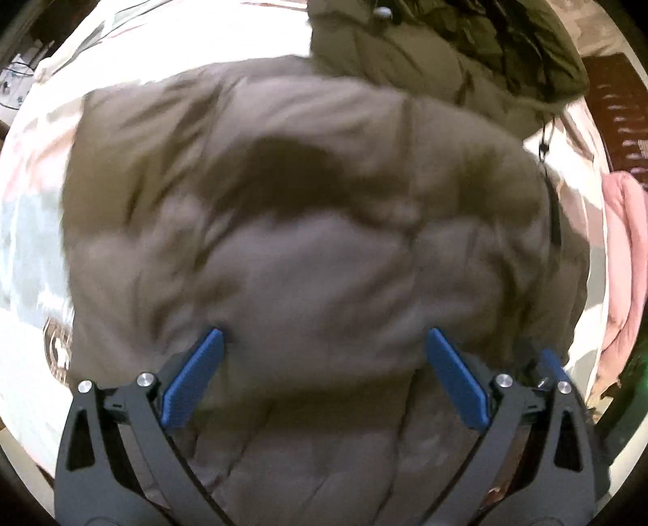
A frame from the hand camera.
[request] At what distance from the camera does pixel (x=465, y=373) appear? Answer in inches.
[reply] About 2.9 in from the camera.
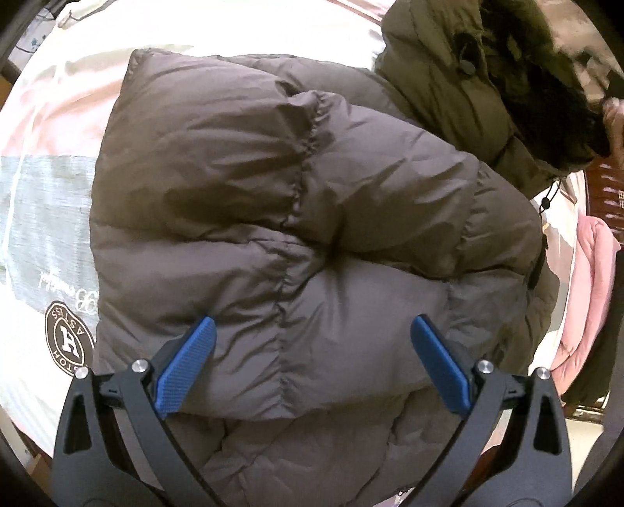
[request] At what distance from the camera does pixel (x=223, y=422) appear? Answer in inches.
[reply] About 5.6 in from the camera.
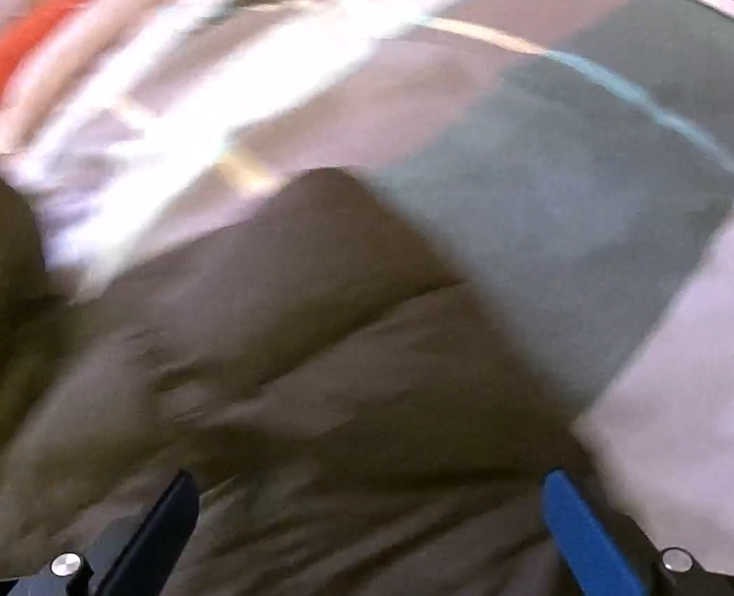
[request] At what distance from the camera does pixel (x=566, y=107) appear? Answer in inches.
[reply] About 10.7 in from the camera.
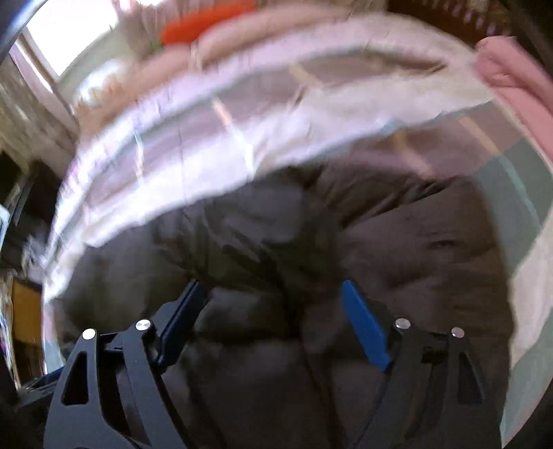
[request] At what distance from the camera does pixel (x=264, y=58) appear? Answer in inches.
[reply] About 20.6 in from the camera.
